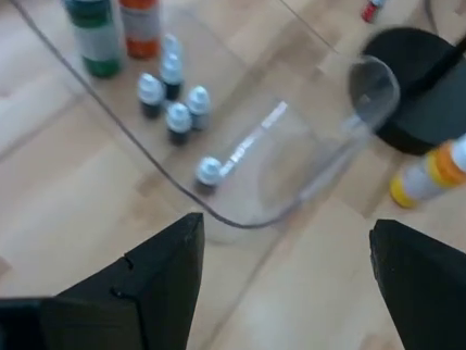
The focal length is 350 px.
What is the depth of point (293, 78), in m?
0.37
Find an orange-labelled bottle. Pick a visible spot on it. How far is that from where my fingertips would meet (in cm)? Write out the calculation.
Where the fingertips would meet: at (291, 230), depth ≈ 11.0 cm
Orange-labelled bottle: at (141, 33), depth ≈ 30.0 cm
Forward = object depth - fingertip depth = 30.0 - 11.0 = 19.0 cm
Right of the fingertips ≈ -11.1 cm
Down from the fingertips ≈ -13.5 cm
Distance = sqrt(forward^2 + right^2 + down^2) = sqrt(19.0^2 + (-11.1)^2 + (-13.5)^2) = 25.8 cm
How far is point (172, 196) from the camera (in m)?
0.29
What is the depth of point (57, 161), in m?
0.28
